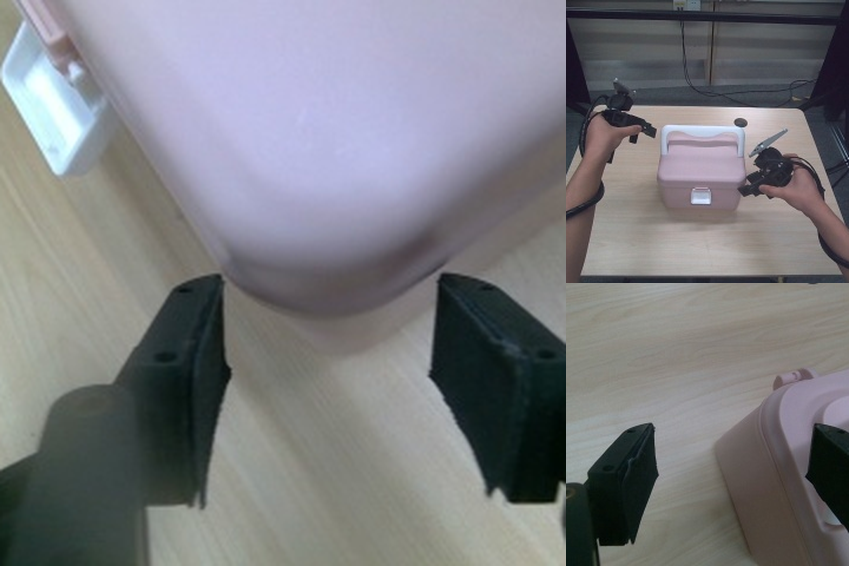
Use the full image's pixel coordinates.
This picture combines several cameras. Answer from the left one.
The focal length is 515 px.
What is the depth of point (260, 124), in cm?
7.6
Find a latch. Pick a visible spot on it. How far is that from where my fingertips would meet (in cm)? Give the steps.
Where the fingertips would meet: at (324, 312), depth ≈ 11.2 cm
Latch: at (57, 100), depth ≈ 14.9 cm
Forward = object depth − fingertip depth = 14.9 − 11.2 = 3.7 cm
Right of the fingertips ≈ -7.5 cm
Down from the fingertips ≈ -6.0 cm
Distance = √(forward² + right² + down²) = √(3.7² + (-7.5)² + (-6.0)²) = 10.3 cm
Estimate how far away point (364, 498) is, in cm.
20.9
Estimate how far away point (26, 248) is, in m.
0.261
